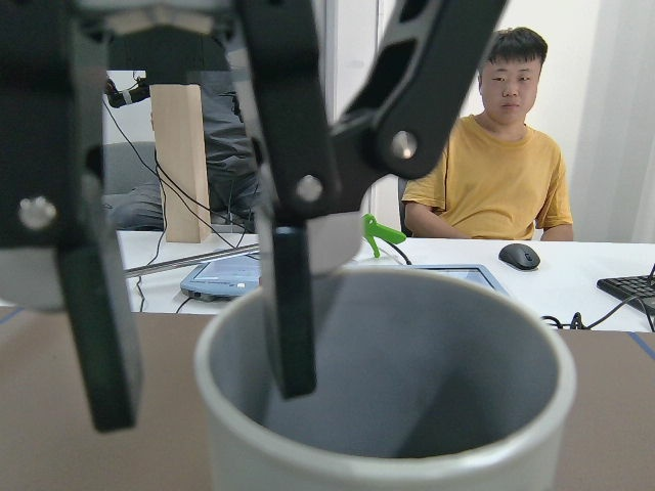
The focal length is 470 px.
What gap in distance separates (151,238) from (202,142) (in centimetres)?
29.3

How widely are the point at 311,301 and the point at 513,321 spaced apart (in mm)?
59

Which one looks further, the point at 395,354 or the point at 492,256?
the point at 492,256

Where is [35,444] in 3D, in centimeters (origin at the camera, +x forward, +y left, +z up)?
(40.3, 25.1, -17.2)

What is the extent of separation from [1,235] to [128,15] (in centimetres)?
4.3

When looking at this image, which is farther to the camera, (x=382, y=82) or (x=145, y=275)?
(x=145, y=275)

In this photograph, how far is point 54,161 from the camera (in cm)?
7.9

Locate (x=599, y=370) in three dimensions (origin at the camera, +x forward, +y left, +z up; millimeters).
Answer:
(514, -295, -138)

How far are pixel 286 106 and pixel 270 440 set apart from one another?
0.195ft

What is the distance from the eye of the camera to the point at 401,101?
0.097m

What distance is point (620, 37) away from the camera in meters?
2.204

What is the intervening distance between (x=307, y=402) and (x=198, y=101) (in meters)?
1.173

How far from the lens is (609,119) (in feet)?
7.545

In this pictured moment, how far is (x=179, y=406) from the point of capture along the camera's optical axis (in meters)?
0.453

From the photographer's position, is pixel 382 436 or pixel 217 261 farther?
pixel 217 261

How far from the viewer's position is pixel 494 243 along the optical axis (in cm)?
124.1

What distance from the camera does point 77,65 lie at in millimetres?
77

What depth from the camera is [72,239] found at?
0.280ft

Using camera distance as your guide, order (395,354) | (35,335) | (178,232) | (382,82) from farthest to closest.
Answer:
(178,232) > (35,335) > (395,354) > (382,82)

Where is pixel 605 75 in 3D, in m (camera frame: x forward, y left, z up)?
(2.251, -1.320, 0.806)

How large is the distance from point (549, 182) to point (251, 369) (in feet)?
5.427

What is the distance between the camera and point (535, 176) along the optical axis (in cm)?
153.9

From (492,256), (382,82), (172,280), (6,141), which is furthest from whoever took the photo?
(492,256)
